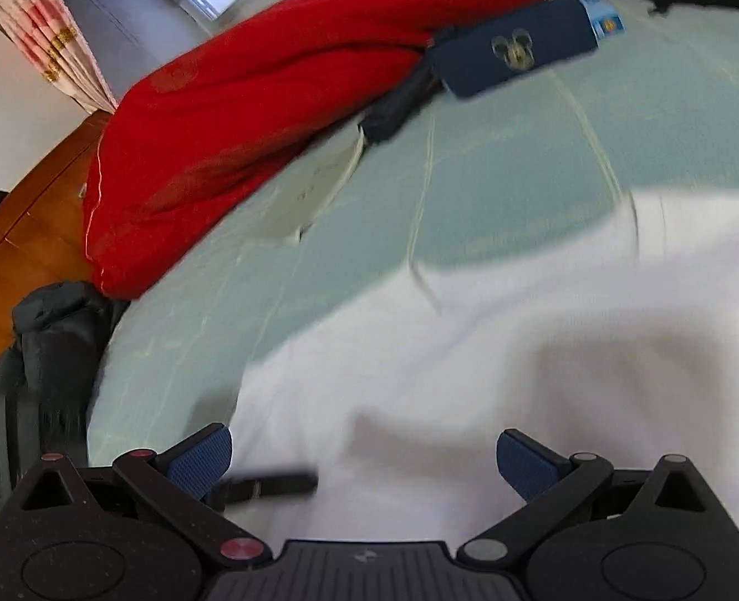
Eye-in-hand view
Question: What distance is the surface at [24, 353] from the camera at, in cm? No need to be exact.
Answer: 64 cm or so.

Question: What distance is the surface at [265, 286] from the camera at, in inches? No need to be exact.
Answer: The surface at [265, 286] sits about 18 in away.

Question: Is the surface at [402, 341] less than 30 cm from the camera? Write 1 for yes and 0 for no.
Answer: 1

